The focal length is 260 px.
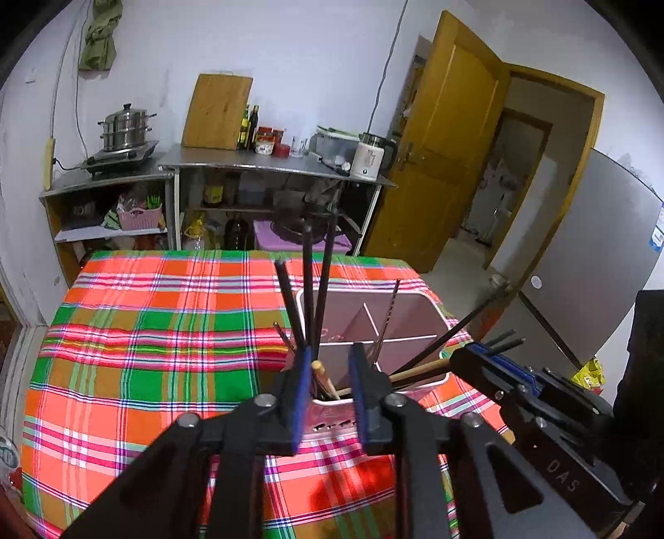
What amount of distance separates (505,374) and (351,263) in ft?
1.531

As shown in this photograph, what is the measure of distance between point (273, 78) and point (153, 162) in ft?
2.602

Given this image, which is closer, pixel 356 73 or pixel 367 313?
pixel 367 313

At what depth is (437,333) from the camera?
0.806ft

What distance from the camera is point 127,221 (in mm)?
845

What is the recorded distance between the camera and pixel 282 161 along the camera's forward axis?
1150 millimetres

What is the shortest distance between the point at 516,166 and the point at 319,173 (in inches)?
123.65

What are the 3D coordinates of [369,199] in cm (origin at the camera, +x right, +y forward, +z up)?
(23.3, 136.7, 48.3)

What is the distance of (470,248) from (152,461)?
3.673 metres

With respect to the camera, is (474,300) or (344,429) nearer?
(344,429)

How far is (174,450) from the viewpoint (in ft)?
0.168

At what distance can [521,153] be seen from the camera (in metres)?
2.263

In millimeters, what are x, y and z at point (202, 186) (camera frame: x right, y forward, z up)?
(-682, 1193, 534)

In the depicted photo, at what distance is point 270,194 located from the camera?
4.619 ft

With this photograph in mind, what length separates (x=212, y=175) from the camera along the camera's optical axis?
3.904ft

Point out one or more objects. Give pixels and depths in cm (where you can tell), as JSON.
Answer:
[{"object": "plaid tablecloth", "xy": [145, 332], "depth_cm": 27.5}, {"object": "grey fridge", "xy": [602, 270]}, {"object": "pink divided utensil holder", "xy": [415, 315], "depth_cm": 27.2}]

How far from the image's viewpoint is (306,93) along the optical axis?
3.837 feet

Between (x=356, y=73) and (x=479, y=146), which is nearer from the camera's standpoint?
(x=356, y=73)
